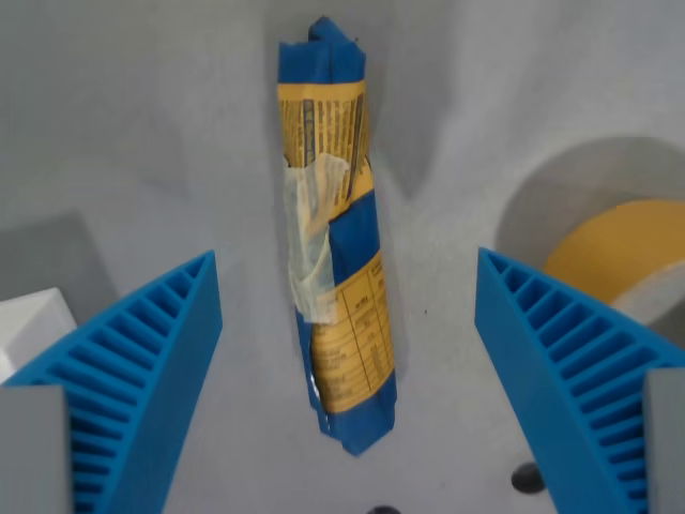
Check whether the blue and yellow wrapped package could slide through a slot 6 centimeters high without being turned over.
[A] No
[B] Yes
[B]

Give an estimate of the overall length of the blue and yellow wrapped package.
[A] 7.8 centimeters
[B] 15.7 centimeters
[B]

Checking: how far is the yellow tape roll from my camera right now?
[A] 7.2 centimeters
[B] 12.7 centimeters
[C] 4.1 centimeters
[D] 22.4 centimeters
[D]

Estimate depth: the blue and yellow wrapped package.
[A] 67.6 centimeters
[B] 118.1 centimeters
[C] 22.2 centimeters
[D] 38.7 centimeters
[C]

